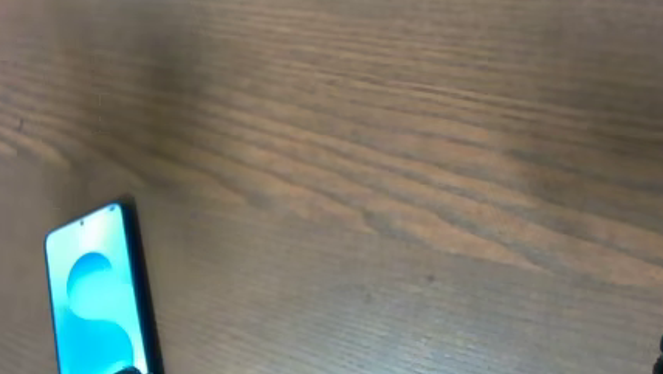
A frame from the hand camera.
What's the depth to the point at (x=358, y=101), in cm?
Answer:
31.3 cm or so.
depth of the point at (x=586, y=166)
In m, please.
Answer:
Maybe 0.250 m.
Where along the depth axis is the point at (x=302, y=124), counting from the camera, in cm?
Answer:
Around 32.5 cm.
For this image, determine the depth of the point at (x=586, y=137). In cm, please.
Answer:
The depth is 25.4 cm.
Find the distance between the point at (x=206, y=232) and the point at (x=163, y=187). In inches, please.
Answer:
Roughly 2.0 in in a straight line.
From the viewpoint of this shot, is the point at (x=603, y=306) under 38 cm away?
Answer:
yes
